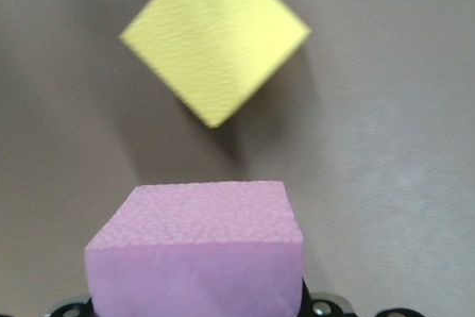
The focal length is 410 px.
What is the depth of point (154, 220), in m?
0.131
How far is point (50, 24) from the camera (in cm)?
25.5
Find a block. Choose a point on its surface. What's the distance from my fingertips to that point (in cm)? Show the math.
Where the fingertips would meet: pixel (208, 268), depth ≈ 16.4 cm
Block: pixel (196, 265), depth ≈ 11.2 cm
Ahead = object depth - fingertip depth = 11.2 - 16.4 = -5.2 cm
Right of the fingertips ≈ 0.0 cm
Down from the fingertips ≈ -2.0 cm
Distance = √(ahead² + right² + down²) = √((-5.2)² + 0.0² + (-2.0)²) = 5.6 cm
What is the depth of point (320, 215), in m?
0.245
